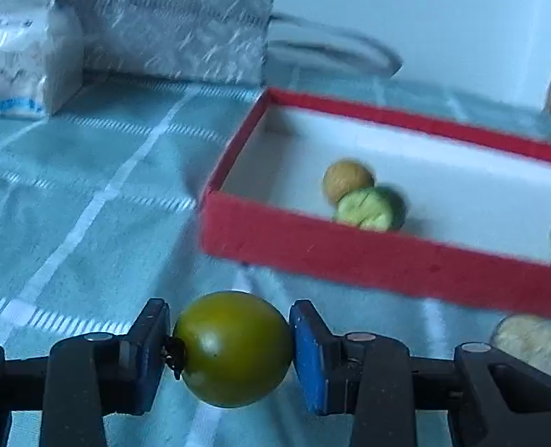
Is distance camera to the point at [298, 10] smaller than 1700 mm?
yes

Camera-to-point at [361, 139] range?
398 mm

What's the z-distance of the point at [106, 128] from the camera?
371 mm

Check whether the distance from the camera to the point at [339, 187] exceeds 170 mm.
yes

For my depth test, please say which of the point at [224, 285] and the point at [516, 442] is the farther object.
the point at [224, 285]

